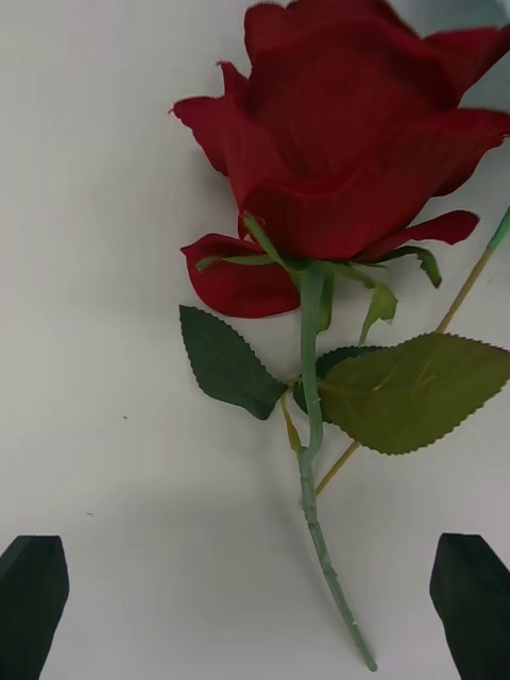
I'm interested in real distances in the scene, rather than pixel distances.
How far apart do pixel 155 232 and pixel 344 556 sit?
182 millimetres

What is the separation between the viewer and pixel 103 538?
0.187m

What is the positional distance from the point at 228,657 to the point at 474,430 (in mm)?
177

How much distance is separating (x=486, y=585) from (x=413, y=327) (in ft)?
0.367

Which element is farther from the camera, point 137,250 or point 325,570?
point 325,570

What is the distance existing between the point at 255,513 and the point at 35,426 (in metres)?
0.104

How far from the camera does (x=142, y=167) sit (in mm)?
143

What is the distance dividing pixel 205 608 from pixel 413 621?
12.2cm

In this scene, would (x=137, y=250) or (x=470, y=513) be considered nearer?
(x=137, y=250)

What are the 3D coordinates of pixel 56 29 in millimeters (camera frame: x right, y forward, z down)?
(-61, 128, -97)

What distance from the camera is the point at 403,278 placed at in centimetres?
17.0

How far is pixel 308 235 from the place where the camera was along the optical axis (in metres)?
0.105

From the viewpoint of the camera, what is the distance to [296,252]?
0.113 meters

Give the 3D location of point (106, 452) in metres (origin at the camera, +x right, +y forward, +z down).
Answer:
(-0.061, 0.174, 0.047)

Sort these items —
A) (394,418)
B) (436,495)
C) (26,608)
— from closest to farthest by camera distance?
(26,608) < (394,418) < (436,495)

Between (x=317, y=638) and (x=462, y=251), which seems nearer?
(x=462, y=251)

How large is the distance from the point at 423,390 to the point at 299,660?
19.5 cm

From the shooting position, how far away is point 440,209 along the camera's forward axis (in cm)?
16.3

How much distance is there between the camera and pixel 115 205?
0.478ft

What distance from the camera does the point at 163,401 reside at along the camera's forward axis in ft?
0.562

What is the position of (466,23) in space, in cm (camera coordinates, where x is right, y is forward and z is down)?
(7.4, 14.3, -11.0)

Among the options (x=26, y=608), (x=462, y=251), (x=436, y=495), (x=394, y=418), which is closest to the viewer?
(x=26, y=608)

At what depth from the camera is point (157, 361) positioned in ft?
0.543
